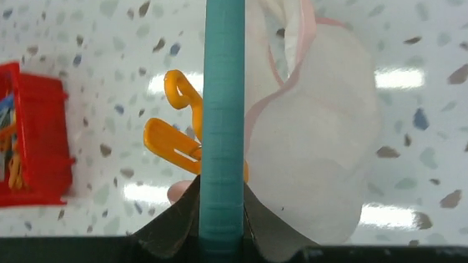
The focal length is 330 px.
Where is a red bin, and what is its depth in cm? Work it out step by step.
Location: (47, 162)
Edges: (4, 64), (18, 205)
Size in pixels = sqrt((18 - 4)**2 + (205 - 64)**2) = 142 px
Real size ~ 18.4 cm
Distance from the camera = focal length * real size / size in pixels = 330 * 18.4 / 142 = 42.8 cm
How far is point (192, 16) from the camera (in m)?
0.388
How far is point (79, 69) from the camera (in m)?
0.440
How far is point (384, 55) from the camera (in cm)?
32.8
